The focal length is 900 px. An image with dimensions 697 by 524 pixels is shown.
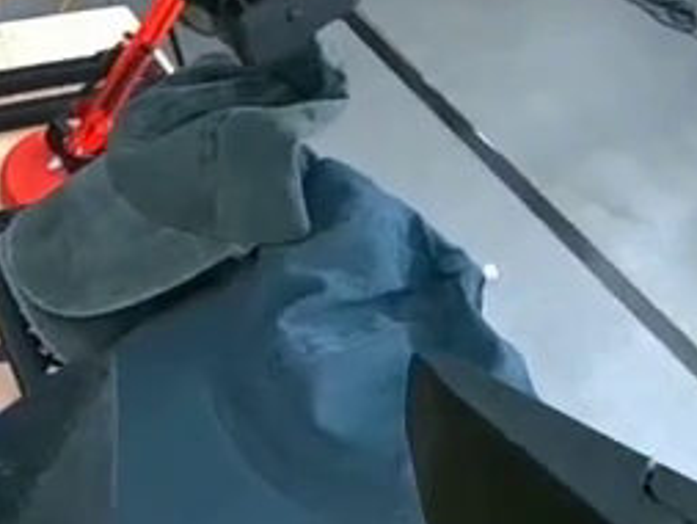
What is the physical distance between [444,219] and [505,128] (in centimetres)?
48.8

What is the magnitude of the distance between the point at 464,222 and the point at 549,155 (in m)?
0.438

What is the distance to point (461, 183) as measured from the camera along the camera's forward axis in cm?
237.9

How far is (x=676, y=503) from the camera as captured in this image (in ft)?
0.241

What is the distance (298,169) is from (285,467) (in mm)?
144

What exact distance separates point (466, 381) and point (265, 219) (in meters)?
0.351

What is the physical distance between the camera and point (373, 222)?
0.451m

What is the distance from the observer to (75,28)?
987mm

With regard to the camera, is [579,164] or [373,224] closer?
[373,224]

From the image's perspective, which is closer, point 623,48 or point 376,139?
point 376,139

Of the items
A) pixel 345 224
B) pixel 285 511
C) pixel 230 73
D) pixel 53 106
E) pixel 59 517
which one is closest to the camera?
pixel 59 517

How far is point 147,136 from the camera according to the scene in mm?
481

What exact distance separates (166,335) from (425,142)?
209.7 centimetres

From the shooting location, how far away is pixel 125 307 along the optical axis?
0.470 metres

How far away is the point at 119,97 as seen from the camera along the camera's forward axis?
0.760m

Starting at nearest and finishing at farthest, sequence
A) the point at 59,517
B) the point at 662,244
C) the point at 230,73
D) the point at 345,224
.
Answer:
the point at 59,517, the point at 345,224, the point at 230,73, the point at 662,244

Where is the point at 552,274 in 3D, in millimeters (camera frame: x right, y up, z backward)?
(466, -27, -2222)

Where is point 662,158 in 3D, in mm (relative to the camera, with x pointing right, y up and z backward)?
(862, 294, -2684)

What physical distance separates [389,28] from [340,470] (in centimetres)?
259.7

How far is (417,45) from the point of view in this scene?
9.249ft

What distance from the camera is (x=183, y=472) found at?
391 millimetres

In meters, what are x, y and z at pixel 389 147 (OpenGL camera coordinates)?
(0.100, 0.304, -2.411)

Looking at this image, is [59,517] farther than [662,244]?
No
